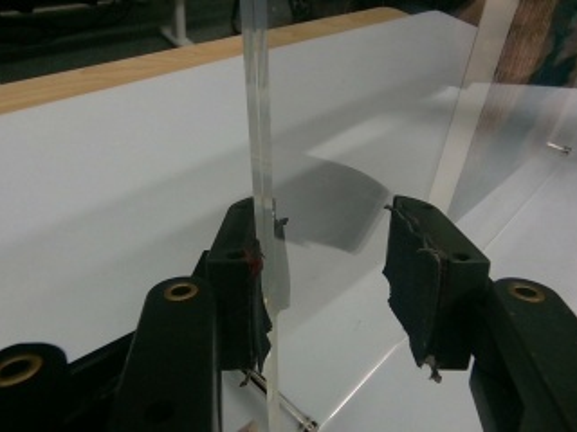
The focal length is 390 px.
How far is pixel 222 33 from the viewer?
75.01 inches

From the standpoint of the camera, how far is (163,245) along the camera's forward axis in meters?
0.212

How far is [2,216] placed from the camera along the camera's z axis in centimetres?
21.1

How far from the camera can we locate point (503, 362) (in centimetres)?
6.4

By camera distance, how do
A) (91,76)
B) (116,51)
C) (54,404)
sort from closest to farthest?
(54,404) < (91,76) < (116,51)

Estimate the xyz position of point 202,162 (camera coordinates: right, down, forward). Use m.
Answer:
(-0.057, -0.036, 0.264)

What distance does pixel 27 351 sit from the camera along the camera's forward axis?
59mm

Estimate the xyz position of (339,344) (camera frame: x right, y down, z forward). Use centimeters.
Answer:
(2.4, 6.1, 18.6)

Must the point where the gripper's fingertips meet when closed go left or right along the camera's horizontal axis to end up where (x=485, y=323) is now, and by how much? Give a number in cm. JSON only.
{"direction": "right", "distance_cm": 2.4}

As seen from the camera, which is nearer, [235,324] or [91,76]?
[235,324]

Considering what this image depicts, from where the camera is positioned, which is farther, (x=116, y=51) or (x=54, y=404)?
(x=116, y=51)

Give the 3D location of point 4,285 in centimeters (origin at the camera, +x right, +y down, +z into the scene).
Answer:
(-13.3, 3.3, 18.4)

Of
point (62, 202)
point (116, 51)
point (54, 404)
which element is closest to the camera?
point (54, 404)

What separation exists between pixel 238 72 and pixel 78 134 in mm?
152

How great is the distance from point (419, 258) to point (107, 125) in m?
0.261

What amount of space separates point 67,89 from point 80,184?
0.150 meters

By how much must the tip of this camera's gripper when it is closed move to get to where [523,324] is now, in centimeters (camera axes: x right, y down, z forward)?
(2.6, 1.5, -5.1)

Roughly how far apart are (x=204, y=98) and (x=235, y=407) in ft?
0.791

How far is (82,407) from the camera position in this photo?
0.200ft

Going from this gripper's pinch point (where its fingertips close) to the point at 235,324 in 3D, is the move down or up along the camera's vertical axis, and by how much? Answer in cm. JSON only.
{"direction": "down", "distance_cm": 2.0}

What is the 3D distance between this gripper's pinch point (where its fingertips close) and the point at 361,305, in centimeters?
10.5

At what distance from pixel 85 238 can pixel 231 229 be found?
0.151 m

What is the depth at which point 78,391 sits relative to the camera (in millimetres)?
62

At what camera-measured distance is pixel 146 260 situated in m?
0.204

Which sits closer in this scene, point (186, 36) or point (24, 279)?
point (24, 279)

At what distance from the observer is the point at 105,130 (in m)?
0.274

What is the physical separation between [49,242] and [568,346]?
0.727ft
